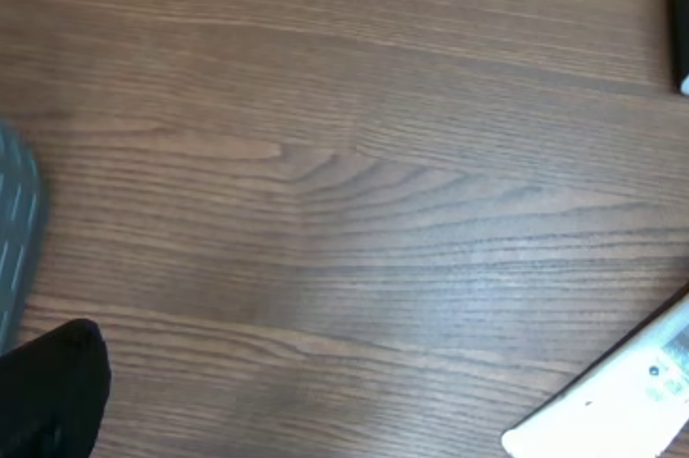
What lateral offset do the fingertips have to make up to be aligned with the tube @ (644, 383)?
right by 14.3 cm
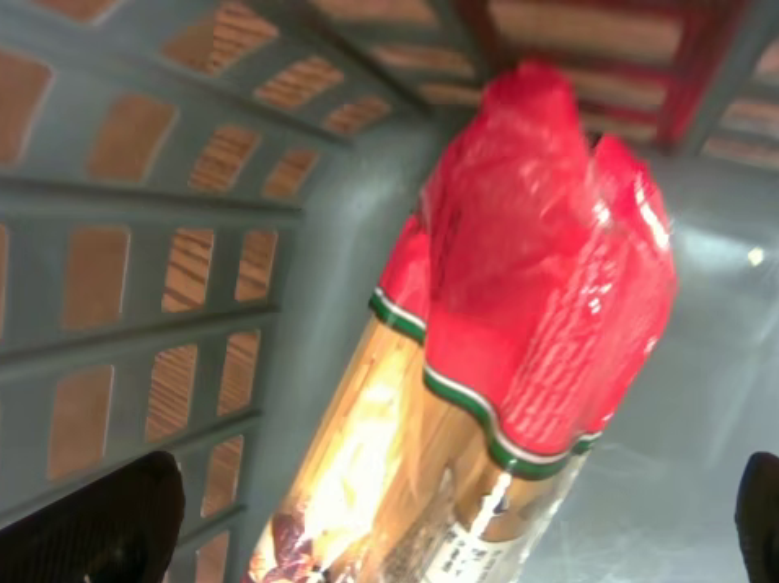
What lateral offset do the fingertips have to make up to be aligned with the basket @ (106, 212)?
left by 7.0 cm
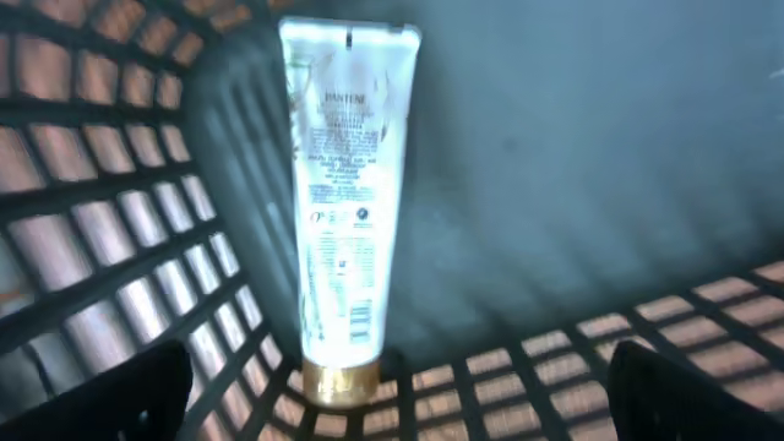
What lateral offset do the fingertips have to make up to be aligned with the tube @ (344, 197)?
left by 2.6 cm
